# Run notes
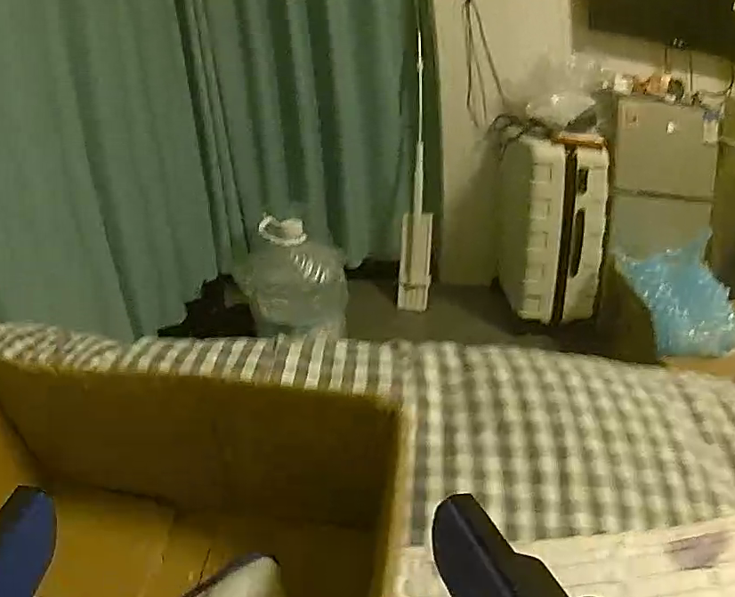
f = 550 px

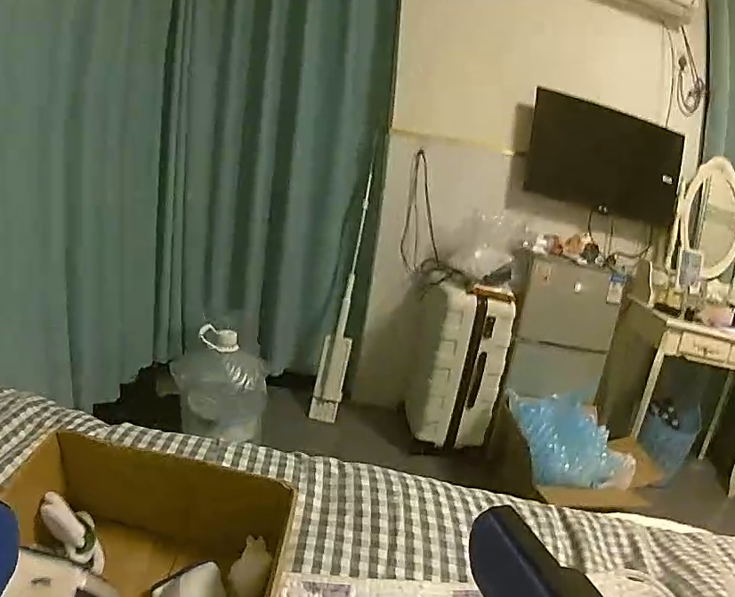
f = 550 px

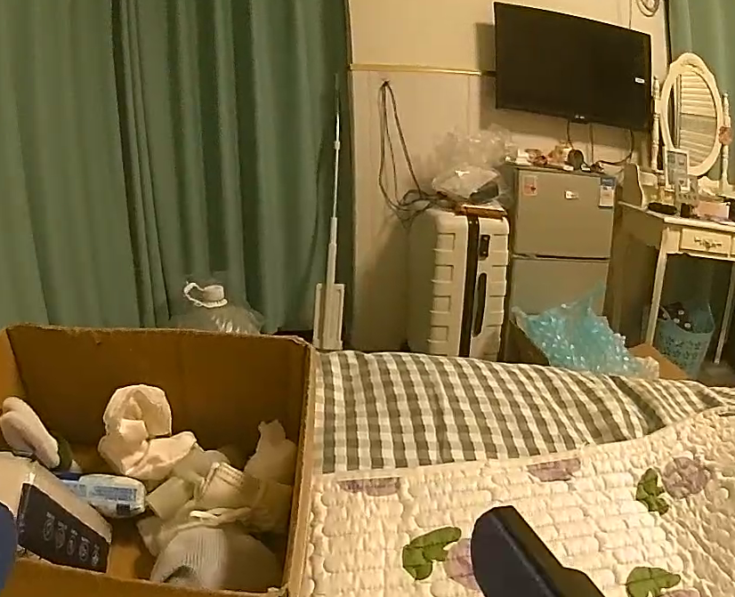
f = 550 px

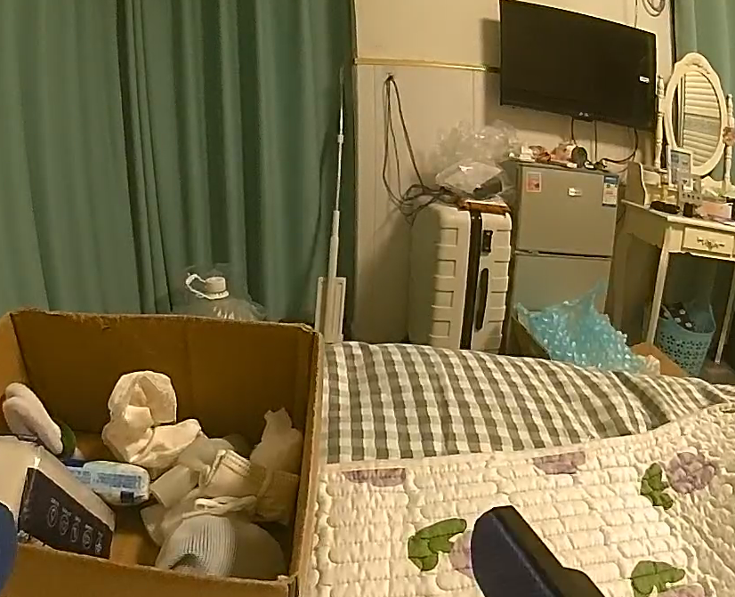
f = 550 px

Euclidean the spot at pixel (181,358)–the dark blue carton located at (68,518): 0.14 m.
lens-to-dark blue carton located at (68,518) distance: 0.22 m.
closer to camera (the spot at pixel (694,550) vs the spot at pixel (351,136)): The spot at pixel (694,550).
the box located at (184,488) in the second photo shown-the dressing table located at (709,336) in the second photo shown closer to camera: The box.
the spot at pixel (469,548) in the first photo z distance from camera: 0.09 m.
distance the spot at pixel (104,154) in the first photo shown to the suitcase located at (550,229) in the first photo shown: 1.31 m.
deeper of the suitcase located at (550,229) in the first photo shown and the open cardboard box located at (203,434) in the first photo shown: The suitcase.
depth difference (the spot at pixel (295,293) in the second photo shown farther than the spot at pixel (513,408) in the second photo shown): 0.54 m.
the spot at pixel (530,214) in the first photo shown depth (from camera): 1.62 m.
